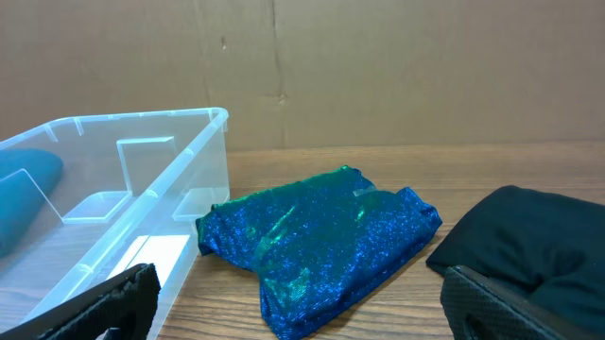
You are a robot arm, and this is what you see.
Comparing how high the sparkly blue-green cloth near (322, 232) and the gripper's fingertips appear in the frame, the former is higher.
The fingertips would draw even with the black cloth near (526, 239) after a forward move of 6.7 inches.
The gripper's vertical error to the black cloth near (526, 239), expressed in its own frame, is 4.5 inches down.
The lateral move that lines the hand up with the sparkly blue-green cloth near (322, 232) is 0.9 inches right.
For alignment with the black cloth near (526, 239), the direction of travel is right.
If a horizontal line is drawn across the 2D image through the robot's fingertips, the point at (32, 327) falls below it.
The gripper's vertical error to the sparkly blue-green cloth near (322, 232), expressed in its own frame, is 5.1 inches down.
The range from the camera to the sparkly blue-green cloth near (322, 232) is 13.1 inches.
